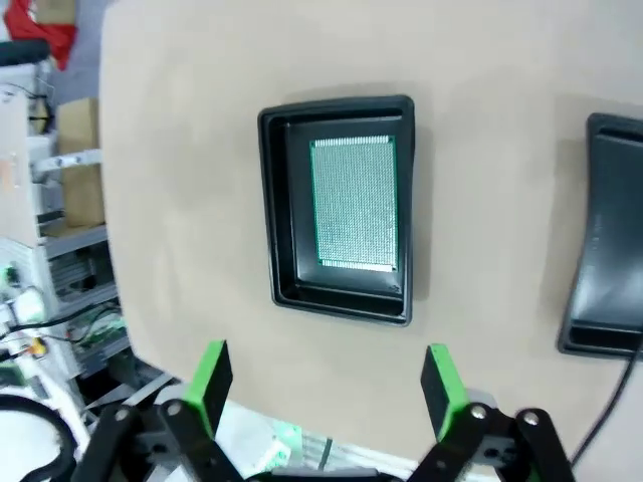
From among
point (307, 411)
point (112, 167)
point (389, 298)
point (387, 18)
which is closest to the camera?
point (387, 18)

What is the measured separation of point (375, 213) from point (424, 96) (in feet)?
0.361

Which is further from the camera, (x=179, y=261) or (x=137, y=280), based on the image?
(x=137, y=280)

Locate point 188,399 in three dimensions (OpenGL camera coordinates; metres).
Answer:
(-0.042, -0.047, -0.100)

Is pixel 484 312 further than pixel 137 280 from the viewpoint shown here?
No

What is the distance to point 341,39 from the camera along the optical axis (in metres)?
0.283

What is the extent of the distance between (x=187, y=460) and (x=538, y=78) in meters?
0.314

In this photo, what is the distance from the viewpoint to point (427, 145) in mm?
280

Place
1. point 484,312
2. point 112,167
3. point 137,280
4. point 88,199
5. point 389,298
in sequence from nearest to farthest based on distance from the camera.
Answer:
point 484,312
point 389,298
point 112,167
point 137,280
point 88,199

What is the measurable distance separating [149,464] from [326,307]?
0.252m

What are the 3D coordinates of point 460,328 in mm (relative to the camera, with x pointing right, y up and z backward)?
(127, -72, -308)

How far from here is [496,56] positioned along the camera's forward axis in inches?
9.19

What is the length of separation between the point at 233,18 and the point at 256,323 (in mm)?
345

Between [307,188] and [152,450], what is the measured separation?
27.7 centimetres

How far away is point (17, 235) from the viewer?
44.64 inches

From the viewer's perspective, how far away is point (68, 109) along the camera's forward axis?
126.7 cm

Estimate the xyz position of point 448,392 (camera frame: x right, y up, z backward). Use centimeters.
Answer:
(4.0, -4.5, -10.2)

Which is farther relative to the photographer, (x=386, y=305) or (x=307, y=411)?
(x=307, y=411)

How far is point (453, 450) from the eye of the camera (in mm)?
78

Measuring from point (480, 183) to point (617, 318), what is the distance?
17.8 cm

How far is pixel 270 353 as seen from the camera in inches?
16.34

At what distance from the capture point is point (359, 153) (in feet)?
0.998

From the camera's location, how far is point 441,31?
24.5 centimetres
